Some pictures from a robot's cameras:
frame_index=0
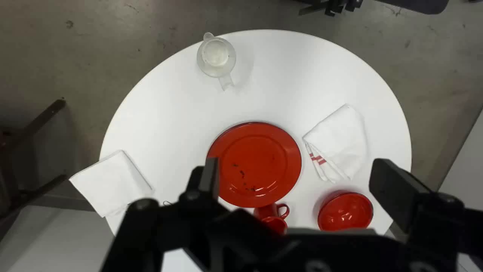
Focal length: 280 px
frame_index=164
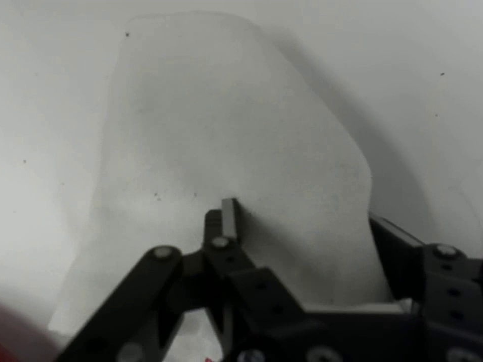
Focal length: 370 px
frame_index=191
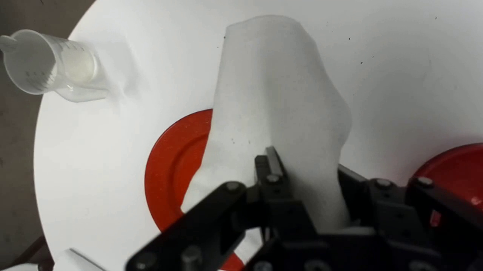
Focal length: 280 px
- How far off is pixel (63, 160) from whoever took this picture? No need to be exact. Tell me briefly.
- About 20 inches from the camera.
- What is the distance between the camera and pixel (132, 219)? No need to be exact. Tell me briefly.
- Close to 20 inches.
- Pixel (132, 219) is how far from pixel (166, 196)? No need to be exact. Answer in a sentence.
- The distance is about 4 inches.
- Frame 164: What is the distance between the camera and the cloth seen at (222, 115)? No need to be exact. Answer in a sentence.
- That's 7 inches.
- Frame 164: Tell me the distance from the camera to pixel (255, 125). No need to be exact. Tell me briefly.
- 6 inches from the camera.
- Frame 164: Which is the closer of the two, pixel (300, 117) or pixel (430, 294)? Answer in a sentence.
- I'd say pixel (430, 294).
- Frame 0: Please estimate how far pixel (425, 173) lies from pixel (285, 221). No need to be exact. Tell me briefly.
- 61 inches
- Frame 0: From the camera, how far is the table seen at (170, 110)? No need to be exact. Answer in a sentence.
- I'd estimate 28 inches.
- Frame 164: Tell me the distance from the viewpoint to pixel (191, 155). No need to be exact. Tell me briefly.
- Maybe 7 inches.
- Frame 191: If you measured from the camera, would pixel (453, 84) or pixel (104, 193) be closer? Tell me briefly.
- Pixel (453, 84).
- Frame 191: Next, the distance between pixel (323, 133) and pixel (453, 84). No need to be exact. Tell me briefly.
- Estimated: 12 inches.
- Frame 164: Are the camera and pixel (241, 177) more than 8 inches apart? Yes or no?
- No.
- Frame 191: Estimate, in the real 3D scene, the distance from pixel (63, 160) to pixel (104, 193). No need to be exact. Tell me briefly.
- approx 4 inches
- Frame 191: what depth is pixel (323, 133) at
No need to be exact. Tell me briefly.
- Close to 6 inches.
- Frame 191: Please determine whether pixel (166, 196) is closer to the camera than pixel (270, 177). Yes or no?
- No.
